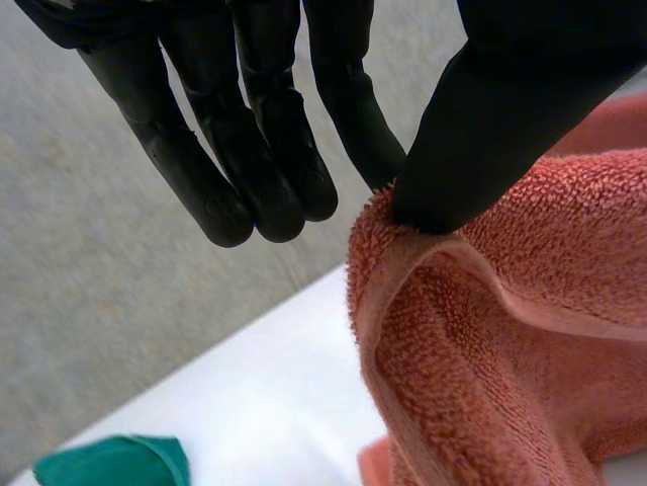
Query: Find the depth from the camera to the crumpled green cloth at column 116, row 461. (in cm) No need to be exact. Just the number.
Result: 41
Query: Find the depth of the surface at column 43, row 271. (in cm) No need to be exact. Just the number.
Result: 60
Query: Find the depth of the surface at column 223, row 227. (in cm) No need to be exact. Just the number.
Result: 12
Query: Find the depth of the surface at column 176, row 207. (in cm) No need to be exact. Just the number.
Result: 68
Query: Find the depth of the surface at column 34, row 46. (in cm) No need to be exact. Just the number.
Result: 57
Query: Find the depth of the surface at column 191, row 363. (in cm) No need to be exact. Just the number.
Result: 69
